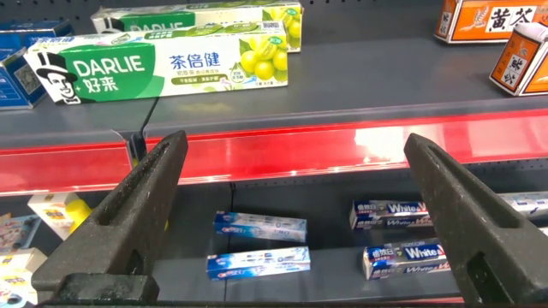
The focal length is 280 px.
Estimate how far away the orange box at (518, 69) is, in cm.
22.4
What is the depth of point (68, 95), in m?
0.26
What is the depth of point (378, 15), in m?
0.42
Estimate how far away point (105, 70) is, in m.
0.24
